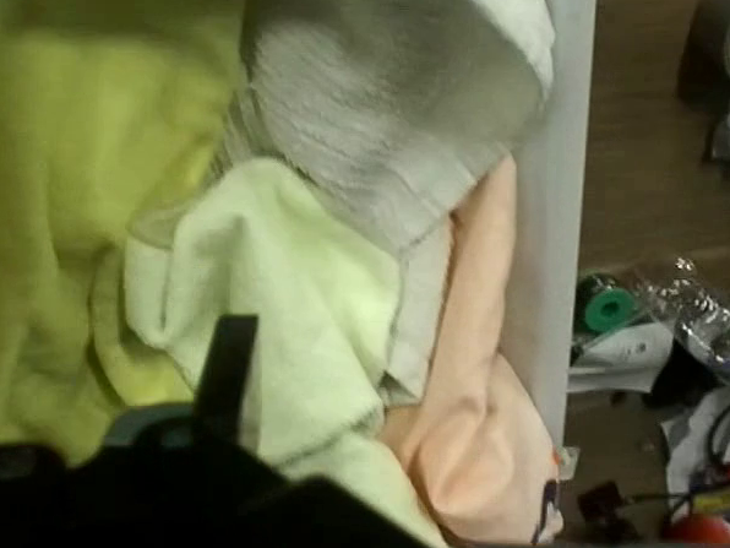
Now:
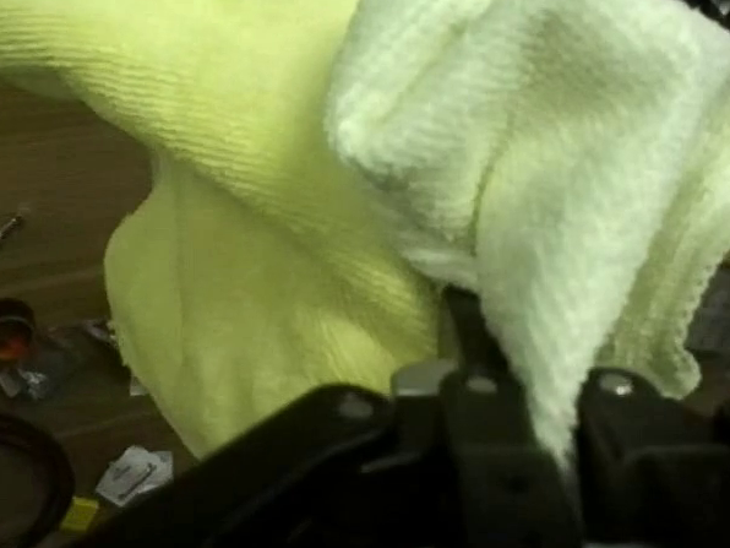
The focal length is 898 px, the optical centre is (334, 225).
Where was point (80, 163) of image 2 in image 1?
hidden
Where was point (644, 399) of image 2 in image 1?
on the gripper
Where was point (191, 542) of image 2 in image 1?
on the gripper
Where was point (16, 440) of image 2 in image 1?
hidden
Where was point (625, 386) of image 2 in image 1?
on the gripper
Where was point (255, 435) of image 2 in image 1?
on the gripper
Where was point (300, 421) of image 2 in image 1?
on the gripper
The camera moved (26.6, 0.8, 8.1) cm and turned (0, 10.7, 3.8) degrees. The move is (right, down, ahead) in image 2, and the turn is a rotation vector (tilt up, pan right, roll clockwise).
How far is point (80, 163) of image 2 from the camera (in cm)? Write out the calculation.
In image 1: hidden, so can't triangulate
Depth by eye ~ 72.4 cm
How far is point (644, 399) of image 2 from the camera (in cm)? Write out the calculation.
In image 1: it moves with the camera, so can't triangulate
Depth by eye ~ 12.5 cm
